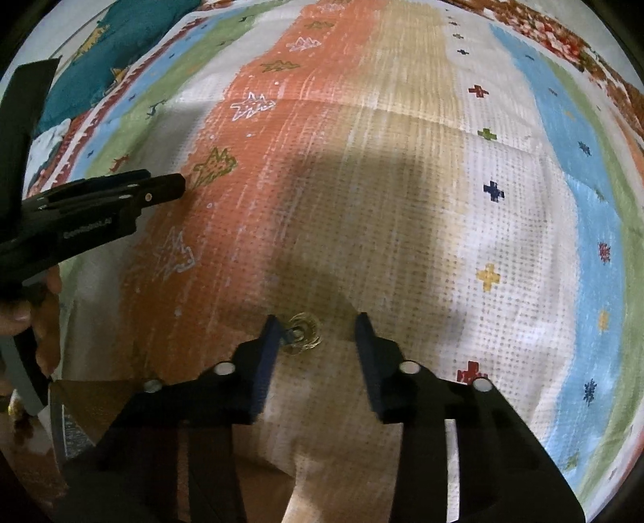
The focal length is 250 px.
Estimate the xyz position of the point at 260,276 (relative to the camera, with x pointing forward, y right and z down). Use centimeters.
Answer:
(13.2, -3.3, 0.7)

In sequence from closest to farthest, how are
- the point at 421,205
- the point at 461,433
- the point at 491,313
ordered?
1. the point at 461,433
2. the point at 491,313
3. the point at 421,205

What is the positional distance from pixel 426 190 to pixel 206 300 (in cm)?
14.5

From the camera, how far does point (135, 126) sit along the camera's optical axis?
0.651 ft

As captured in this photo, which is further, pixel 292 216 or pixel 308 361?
pixel 292 216

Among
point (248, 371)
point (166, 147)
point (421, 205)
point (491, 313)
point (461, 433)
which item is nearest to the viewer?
point (461, 433)

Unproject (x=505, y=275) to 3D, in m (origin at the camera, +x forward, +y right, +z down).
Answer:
(0.115, 0.107, 0.007)

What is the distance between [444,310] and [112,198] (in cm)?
17.8

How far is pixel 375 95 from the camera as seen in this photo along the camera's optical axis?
16.1cm

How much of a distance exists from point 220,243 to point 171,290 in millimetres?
44

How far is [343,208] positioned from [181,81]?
0.923ft

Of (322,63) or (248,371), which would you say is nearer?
(248,371)

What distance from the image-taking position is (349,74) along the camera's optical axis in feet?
0.567

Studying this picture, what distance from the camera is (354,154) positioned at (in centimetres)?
14.7

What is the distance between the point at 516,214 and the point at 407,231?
0.081 metres

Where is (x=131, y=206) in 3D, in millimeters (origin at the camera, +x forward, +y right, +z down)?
(96, -96, -29)

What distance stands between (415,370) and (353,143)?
13.8 centimetres

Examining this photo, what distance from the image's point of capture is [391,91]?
0.530ft

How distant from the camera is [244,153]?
0.157 metres

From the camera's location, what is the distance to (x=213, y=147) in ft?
0.539

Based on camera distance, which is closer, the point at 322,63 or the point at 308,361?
the point at 308,361

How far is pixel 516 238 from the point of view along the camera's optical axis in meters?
0.119

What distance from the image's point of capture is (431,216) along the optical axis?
130 mm
